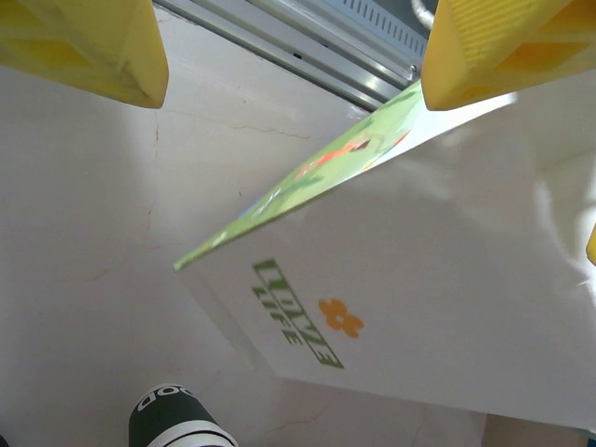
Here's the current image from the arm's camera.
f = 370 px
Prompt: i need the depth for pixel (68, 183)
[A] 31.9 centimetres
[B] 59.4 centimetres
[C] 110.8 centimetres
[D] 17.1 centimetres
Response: [A]

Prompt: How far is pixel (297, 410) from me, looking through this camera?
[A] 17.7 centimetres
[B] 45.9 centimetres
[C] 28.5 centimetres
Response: [B]

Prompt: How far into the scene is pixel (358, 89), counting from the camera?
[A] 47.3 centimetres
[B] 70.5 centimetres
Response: [A]

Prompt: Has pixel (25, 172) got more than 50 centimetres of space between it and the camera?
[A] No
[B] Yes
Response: [A]

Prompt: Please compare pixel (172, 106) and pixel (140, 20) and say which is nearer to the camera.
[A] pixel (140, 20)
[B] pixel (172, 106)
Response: [A]

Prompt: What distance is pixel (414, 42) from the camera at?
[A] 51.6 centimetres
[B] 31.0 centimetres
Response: [A]

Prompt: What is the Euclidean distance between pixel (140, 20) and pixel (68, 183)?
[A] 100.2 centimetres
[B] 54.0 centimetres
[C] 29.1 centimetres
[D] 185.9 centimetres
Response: [C]

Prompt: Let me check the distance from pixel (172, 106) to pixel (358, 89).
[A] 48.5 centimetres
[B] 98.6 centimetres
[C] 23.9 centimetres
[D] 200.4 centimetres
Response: [C]

